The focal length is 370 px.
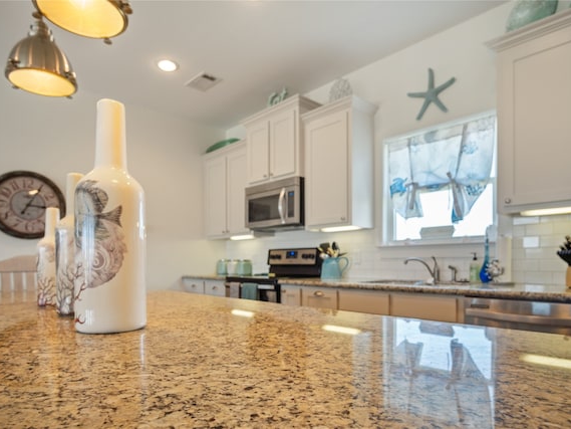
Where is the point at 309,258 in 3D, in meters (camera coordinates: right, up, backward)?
(0.21, -0.38, -3.25)

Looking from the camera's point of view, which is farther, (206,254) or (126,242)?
(206,254)

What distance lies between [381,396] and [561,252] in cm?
206

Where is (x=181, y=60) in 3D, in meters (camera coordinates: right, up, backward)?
(-0.88, 1.29, -3.17)

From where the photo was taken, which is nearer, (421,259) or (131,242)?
(131,242)

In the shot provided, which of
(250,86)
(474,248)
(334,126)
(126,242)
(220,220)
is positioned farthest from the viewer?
(220,220)

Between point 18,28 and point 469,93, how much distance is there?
10.8 feet

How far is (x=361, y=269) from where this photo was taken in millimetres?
3203

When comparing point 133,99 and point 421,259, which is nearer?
point 421,259

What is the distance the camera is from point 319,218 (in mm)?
3104

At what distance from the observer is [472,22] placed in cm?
262

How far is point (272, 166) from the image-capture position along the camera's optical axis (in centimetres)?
350

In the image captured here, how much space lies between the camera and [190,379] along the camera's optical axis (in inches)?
16.4

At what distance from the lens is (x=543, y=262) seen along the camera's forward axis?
7.27ft

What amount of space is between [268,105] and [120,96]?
157 cm

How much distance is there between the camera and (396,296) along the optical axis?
217 cm

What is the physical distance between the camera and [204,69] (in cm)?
332

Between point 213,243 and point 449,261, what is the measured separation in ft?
9.66

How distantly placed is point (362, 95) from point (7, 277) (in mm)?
3011

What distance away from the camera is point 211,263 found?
4.70m

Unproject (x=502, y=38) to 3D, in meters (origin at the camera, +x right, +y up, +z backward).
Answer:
(1.25, 1.01, -2.13)

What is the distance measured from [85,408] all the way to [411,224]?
2.89m

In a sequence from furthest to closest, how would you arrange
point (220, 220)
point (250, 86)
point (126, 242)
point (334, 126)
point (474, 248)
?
point (220, 220) → point (250, 86) → point (334, 126) → point (474, 248) → point (126, 242)
